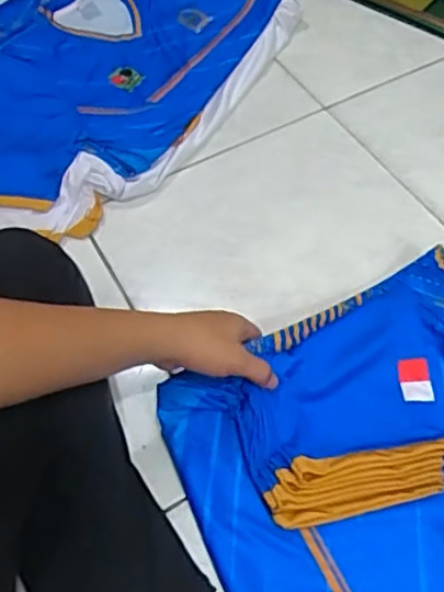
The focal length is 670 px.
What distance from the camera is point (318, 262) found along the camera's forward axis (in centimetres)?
82.6

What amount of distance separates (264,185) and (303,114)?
0.521 ft

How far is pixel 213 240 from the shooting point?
2.790 ft

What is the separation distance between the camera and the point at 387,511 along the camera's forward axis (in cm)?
66.4

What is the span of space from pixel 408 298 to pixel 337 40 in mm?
519

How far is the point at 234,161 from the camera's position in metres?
0.937

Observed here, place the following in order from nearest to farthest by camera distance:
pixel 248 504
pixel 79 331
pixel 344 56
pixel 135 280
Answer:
pixel 79 331 < pixel 248 504 < pixel 135 280 < pixel 344 56

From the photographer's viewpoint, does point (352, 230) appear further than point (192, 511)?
Yes

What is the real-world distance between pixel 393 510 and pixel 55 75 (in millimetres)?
694

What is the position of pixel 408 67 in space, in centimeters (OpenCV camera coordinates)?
(29.5, -36.2, 100.5)

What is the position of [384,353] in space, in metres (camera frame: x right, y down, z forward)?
(0.179, 0.063, 0.734)

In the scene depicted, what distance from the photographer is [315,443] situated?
684 mm

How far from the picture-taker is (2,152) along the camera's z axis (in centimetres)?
88.8

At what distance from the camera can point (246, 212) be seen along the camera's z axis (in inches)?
34.84

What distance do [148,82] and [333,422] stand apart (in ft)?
1.836

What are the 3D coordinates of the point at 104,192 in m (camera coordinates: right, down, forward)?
(-0.152, -0.137, 0.885)

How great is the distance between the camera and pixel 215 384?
2.315 feet

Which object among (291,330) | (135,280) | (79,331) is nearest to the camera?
(79,331)

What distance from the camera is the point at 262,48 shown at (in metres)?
1.048

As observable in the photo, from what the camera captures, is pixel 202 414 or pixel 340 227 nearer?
pixel 202 414

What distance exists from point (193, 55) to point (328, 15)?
29.5 cm

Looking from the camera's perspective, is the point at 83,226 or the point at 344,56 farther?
the point at 344,56

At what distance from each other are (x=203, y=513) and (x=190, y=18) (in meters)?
0.752
